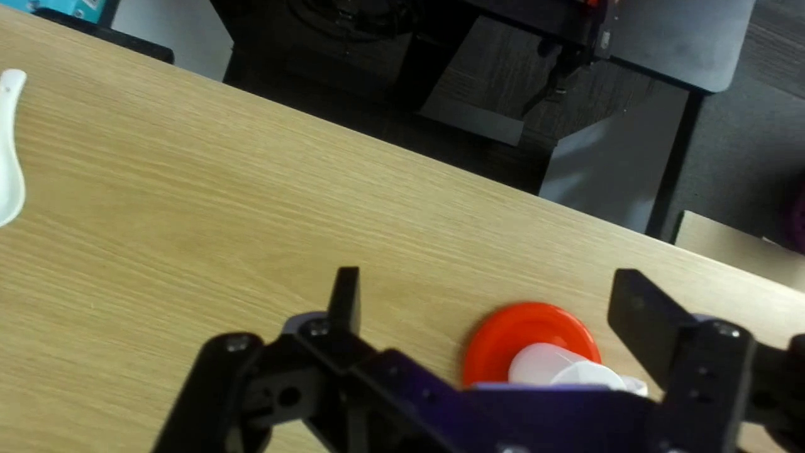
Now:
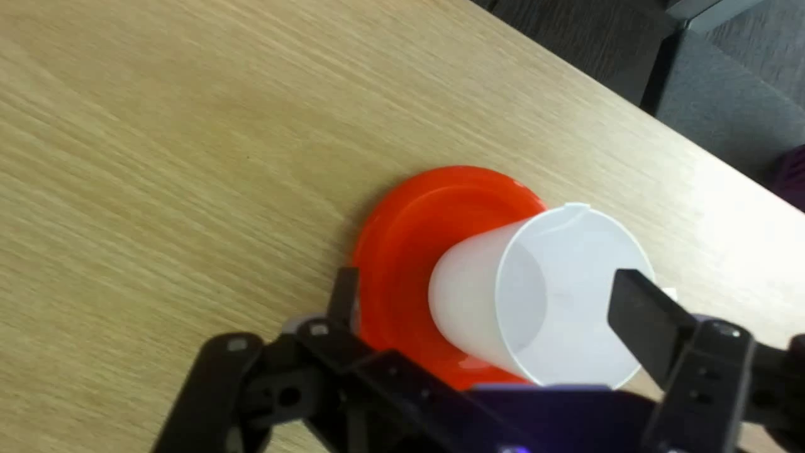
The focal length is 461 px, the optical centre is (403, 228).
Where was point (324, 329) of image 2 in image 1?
on the gripper
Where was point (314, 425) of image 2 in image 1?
on the gripper
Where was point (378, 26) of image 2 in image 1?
[462, 223]
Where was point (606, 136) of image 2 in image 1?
[618, 260]
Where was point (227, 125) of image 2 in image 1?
[388, 303]
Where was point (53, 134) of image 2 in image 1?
hidden
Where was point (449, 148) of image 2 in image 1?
[513, 290]
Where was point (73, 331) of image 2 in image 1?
hidden
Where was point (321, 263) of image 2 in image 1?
[447, 371]
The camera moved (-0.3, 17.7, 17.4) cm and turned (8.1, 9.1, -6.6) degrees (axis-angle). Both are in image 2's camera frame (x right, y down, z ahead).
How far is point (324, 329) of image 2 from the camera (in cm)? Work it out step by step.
Match in image 1: it moves with the camera, so can't triangulate
Depth ~ 11.4 cm
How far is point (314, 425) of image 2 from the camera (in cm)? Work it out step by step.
Match in image 1: it moves with the camera, so can't triangulate
Depth ~ 11.3 cm
